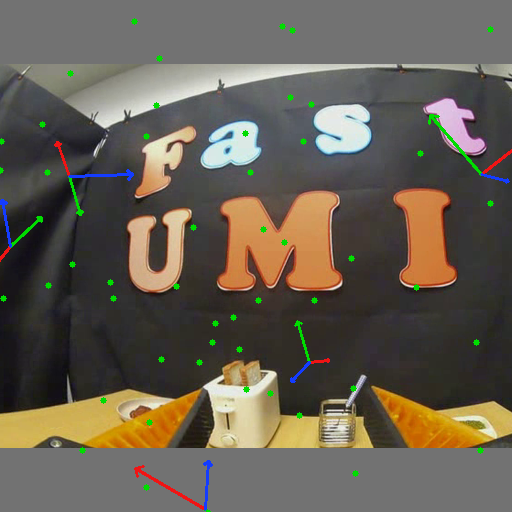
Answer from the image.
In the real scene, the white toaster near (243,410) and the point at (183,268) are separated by 547mm, point to point.
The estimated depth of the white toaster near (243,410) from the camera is 466mm.
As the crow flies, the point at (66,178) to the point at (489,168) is 1644mm.
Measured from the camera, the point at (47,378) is 862mm away.
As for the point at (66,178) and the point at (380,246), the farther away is the point at (66,178).
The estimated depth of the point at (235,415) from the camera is 464mm.
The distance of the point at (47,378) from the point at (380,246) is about 1284mm.
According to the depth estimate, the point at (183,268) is 901mm from the camera.
